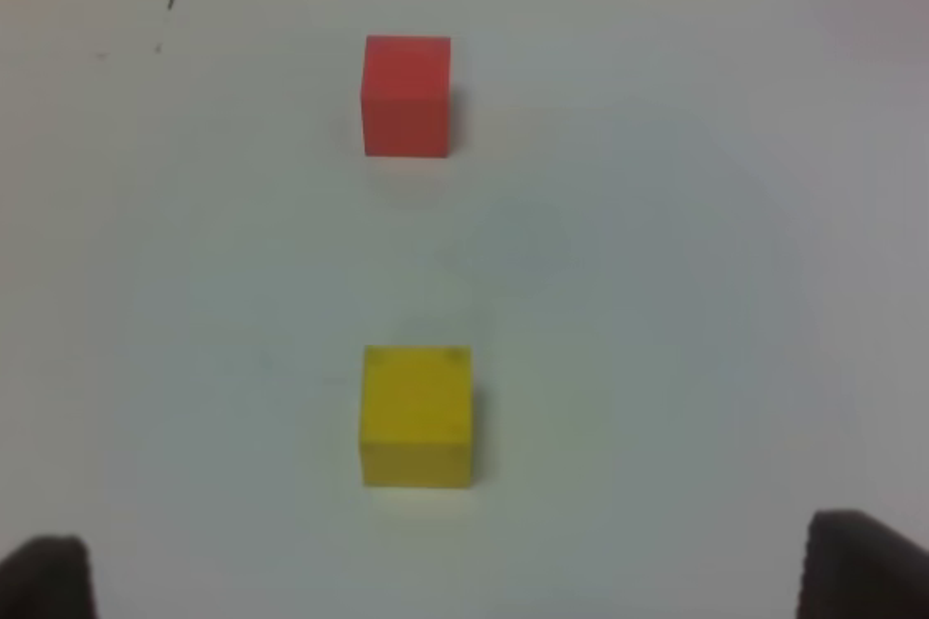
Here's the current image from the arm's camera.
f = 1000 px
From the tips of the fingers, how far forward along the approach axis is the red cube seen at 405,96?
About 13.8 inches along the axis.
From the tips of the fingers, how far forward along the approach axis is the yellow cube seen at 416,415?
About 8.4 inches along the axis.
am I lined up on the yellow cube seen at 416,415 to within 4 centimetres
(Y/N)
N
